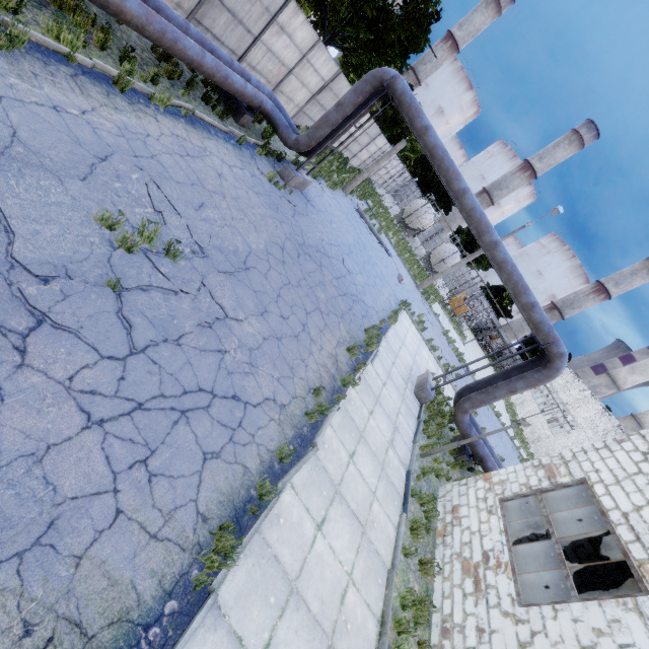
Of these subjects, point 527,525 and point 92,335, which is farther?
point 527,525

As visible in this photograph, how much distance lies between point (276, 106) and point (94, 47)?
24.1 feet

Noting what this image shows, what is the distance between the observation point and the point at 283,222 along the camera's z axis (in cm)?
1091

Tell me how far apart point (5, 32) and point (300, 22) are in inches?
477

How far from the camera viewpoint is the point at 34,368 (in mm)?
3492

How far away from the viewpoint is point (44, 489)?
3.09 metres

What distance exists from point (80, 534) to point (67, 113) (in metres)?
6.55

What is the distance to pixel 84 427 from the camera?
3594 millimetres

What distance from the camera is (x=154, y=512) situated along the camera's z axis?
147 inches

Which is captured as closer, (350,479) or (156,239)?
(156,239)

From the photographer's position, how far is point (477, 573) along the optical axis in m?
7.25

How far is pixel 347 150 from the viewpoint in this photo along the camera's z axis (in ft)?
89.0

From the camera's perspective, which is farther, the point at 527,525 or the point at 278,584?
the point at 527,525

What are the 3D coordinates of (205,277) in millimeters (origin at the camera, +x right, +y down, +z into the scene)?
(-2332, -923, 6352)

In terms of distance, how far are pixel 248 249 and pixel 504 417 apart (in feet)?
104

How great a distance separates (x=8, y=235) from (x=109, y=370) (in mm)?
1992

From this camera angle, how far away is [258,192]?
34.3 feet

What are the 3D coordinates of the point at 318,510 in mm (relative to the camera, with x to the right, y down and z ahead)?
(-100, 3335, 5816)

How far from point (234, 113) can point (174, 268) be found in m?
8.96

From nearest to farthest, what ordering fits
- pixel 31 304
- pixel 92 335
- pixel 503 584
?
1. pixel 31 304
2. pixel 92 335
3. pixel 503 584

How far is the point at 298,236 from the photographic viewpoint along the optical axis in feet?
37.3

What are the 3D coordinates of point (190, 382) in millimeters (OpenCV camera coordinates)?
(-2053, 891, 4957)

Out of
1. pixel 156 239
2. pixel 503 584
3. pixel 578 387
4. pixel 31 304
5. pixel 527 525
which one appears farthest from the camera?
pixel 578 387
